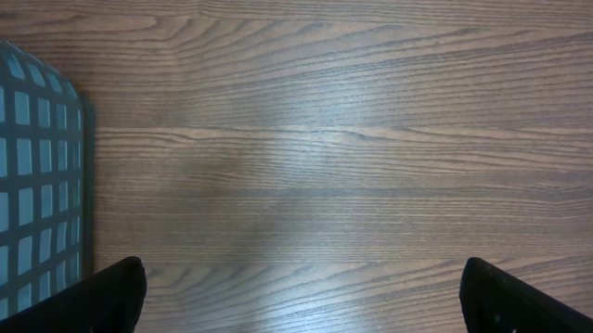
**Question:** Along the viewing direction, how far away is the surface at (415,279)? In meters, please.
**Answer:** 0.370 m

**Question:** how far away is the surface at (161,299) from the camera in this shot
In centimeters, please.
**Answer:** 35.1 cm

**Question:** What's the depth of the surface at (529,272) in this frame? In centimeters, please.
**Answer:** 37.9 cm

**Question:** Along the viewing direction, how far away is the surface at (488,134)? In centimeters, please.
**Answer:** 36.6 cm

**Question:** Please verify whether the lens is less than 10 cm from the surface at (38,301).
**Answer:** no

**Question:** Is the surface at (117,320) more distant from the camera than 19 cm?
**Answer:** no

